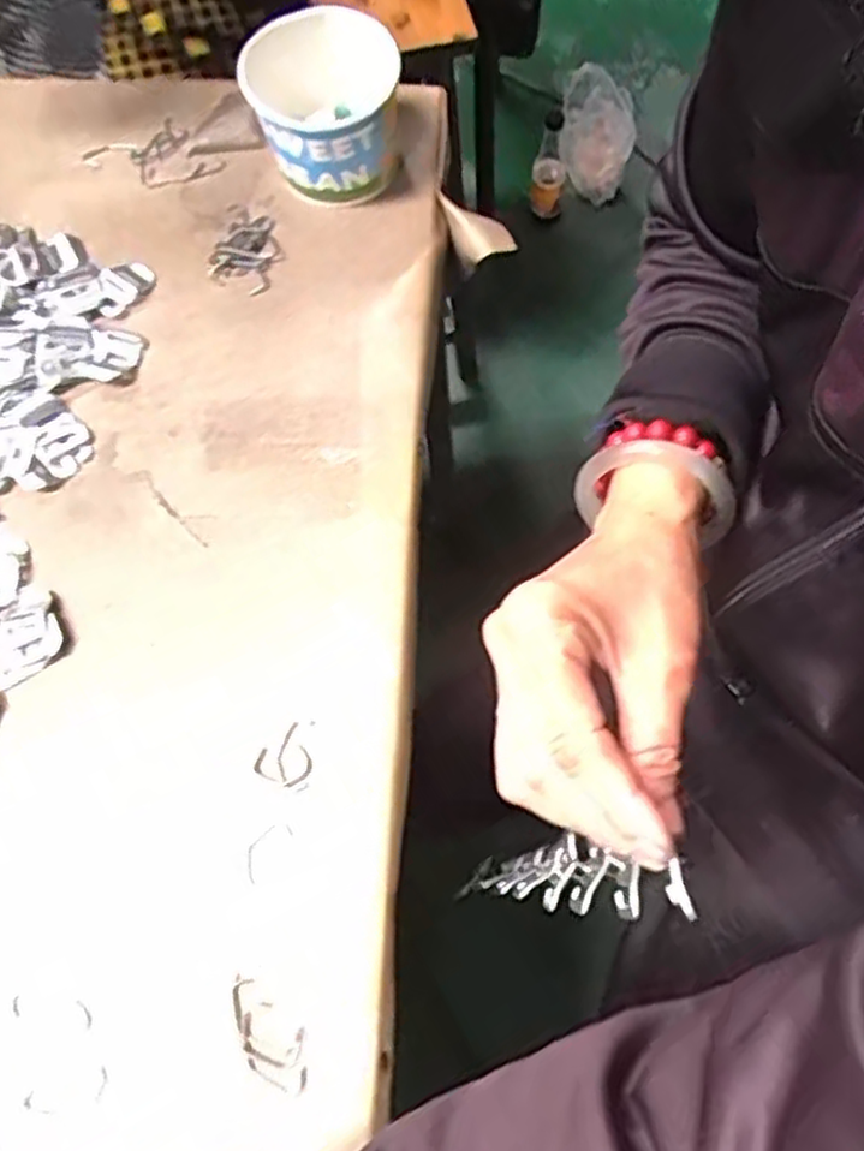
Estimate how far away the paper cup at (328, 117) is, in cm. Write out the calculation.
Opposite edges: (318, 5), (318, 203)
True size ≈ 12.4 cm
Size in pixels = 203 − 5 = 198 px
Focal length ≈ 840 px
Depth = focal length × true size ÷ size in pixels = 840 × 12.4 ÷ 198 = 52.6 cm
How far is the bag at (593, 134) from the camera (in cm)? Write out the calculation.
Opposite edges: (604, 68), (591, 204)
True size ≈ 22.9 cm
Size in pixels = √((604 − 591)² + (204 − 68)²) = 137 px
Depth = focal length × true size ÷ size in pixels = 840 × 22.9 ÷ 137 = 140.4 cm
